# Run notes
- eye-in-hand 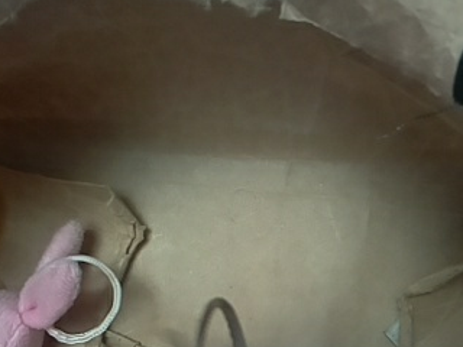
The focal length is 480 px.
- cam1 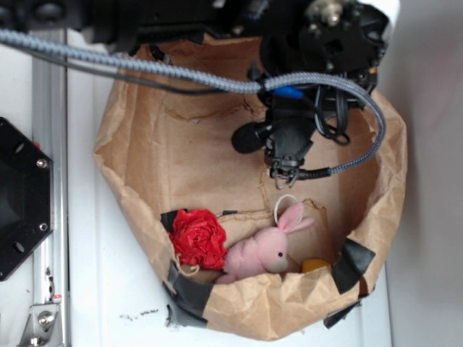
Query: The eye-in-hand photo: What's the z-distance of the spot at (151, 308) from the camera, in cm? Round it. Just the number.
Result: 17
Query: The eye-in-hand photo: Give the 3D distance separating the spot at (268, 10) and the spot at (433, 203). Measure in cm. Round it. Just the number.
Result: 10
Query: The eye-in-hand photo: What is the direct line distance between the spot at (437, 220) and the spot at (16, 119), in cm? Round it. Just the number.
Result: 15
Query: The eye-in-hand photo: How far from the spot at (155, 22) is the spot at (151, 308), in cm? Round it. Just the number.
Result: 9
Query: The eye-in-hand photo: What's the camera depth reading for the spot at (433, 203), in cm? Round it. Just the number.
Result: 16
